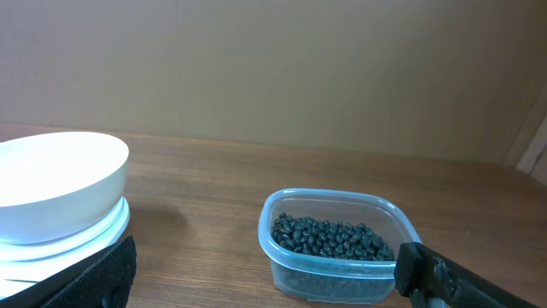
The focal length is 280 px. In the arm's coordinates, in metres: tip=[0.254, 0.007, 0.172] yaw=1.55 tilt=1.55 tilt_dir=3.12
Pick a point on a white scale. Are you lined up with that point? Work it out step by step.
White scale: at (31, 262)
Going straight down, the gripper lands: below the picture
Offset right in the picture ≈ -0.228 m
Offset up in the picture ≈ 0.128 m
Picture right, in the arm's axes = (cos(yaw), sin(yaw)) = (cos(1.55), sin(1.55)) = (0.021, 1.000)
Picture up, in the arm's axes = (-sin(yaw), cos(yaw)) = (-1.000, 0.021)
Move = offset right · picture right + offset up · picture up = -0.228 · (0.021, 1.000) + 0.128 · (-1.000, 0.021) = (-0.133, -0.225) m
Goal = tip + move = (0.254, 0.007) + (-0.133, -0.225) = (0.121, -0.218) m
Length of the move = √((-0.133)² + (-0.225)²) = 0.261 m
Lined up (within 0.02 m)? 0.261 ≥ 0.02, so no
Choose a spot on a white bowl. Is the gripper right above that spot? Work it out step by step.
White bowl: at (63, 168)
Going straight down, the gripper lands: below the picture
Offset right in the picture ≈ -0.268 m
Offset up in the picture ≈ 0.249 m
Picture right, in the arm's axes = (cos(yaw), sin(yaw)) = (cos(1.55), sin(1.55)) = (0.021, 1.000)
Picture up, in the arm's axes = (-sin(yaw), cos(yaw)) = (-1.000, 0.021)
Move = offset right · picture right + offset up · picture up = -0.268 · (0.021, 1.000) + 0.249 · (-1.000, 0.021) = (-0.255, -0.263) m
Goal = tip + move = (0.254, 0.007) + (-0.255, -0.263) = (-0.001, -0.256) m
Length of the move = √((-0.255)² + (-0.263)²) = 0.366 m
Lined up (within 0.02 m)? 0.366 ≥ 0.02, so no
